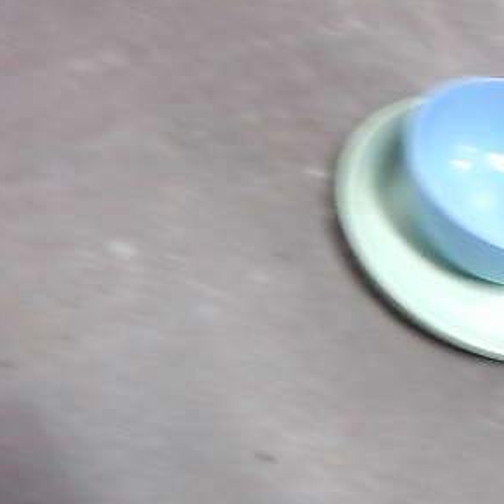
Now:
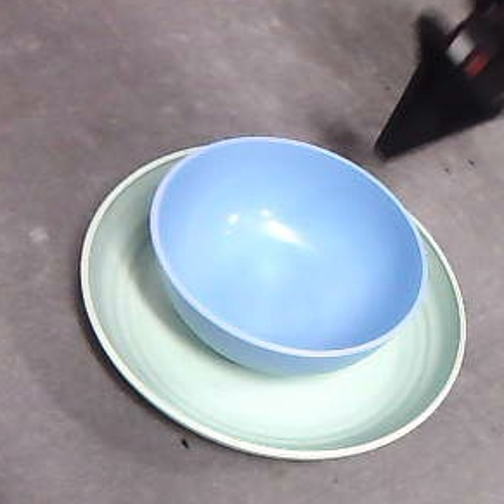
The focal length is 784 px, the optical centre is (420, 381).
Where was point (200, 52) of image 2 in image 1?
[277, 52]
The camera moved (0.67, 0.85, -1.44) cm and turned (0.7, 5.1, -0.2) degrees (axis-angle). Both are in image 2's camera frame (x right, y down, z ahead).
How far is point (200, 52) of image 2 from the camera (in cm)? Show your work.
Same point in image 1: (277, 52)
Lens distortion: small
With the camera's turn undone = (277, 52) rotated by (-0.7, -5.1, 0.2) degrees = (206, 56)
Shift in x = 206 - 200 = 6 px, too small to triangulate
Estimated depth ≈ 51.5 cm
